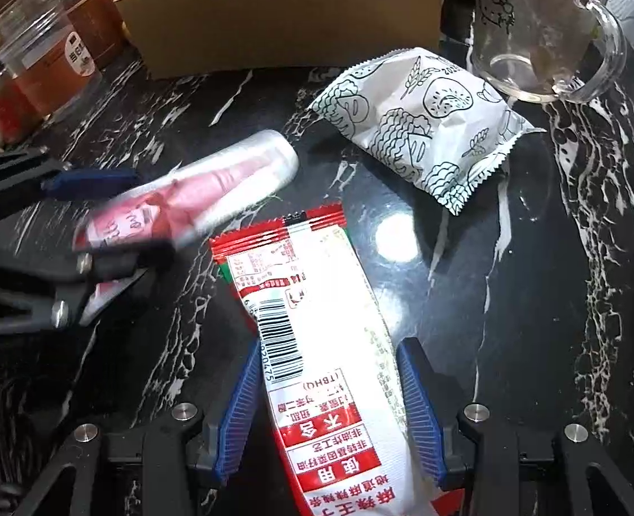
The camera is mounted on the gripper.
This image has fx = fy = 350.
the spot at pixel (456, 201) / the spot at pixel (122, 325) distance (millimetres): 166
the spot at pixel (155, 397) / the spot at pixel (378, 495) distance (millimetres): 103
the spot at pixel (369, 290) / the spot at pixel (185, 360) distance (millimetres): 85
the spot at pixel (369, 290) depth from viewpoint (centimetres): 13
